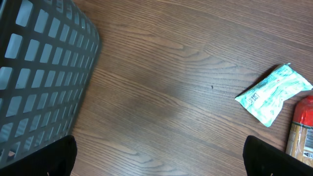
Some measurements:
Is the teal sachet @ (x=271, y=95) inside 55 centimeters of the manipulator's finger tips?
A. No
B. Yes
B. Yes
